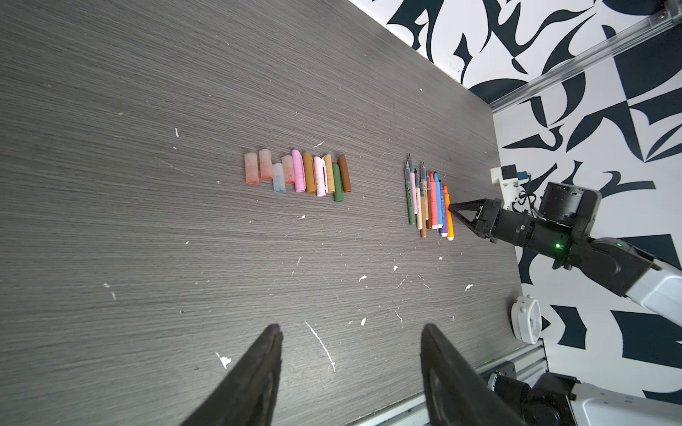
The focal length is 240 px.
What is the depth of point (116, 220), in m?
0.234
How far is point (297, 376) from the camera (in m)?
0.300
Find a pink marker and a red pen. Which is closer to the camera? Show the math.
Pink marker: at (299, 173), depth ~ 34.5 cm
Red pen: at (432, 182), depth ~ 52.9 cm
Comparison: 34.5 < 52.9
Closer to the camera: pink marker
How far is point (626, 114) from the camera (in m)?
0.619
